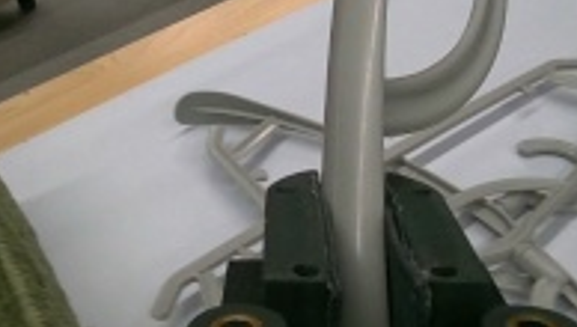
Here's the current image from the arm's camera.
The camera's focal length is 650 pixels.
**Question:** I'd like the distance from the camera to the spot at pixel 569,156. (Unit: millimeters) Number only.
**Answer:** 409

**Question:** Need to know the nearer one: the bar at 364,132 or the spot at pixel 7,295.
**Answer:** bar at 364,132

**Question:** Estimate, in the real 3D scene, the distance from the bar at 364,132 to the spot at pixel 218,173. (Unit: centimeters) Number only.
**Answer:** 34.5

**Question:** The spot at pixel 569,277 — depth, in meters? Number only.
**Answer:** 0.332

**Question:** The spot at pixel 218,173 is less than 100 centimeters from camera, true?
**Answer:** Yes

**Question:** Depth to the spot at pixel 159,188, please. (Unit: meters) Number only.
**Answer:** 0.429

